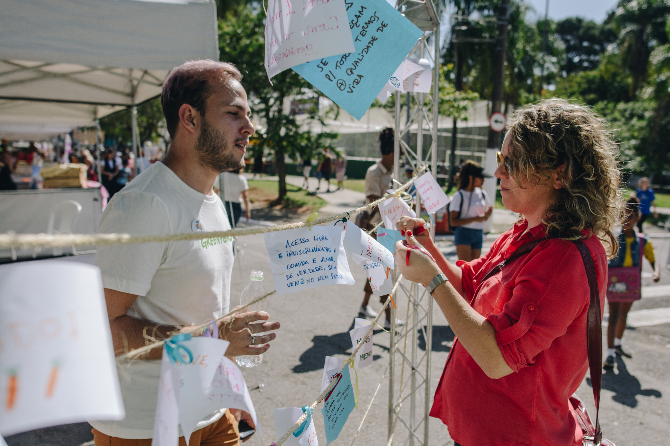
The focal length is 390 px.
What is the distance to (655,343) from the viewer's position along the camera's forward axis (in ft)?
15.3

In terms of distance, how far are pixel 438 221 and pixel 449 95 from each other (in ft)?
24.5

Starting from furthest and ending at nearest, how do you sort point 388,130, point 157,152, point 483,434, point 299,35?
point 157,152
point 388,130
point 483,434
point 299,35

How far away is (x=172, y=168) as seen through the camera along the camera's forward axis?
1459 mm

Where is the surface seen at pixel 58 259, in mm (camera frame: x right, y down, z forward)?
(-2973, 388, 4188)

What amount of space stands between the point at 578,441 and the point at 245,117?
5.79 ft

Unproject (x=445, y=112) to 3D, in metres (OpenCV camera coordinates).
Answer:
(4.14, -4.15, 14.59)

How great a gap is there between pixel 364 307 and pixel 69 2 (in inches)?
159

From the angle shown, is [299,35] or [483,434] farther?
[483,434]

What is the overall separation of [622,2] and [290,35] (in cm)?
3766

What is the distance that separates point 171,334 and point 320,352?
3.12m

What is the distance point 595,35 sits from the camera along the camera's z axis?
2079 inches

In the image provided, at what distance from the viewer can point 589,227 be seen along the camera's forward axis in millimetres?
1349

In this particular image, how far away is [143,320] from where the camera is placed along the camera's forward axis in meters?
1.22

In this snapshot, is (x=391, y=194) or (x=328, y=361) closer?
(x=328, y=361)

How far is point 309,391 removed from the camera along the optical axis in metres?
3.35

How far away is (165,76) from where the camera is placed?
195 inches

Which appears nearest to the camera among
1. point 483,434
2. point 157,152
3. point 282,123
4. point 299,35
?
point 299,35

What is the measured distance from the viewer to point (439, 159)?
2700 cm

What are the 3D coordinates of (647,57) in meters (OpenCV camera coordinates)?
(21.87, -11.65, 27.34)

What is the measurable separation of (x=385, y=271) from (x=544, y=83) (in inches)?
1512

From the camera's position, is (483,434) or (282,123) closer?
(483,434)

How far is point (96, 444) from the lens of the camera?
138cm
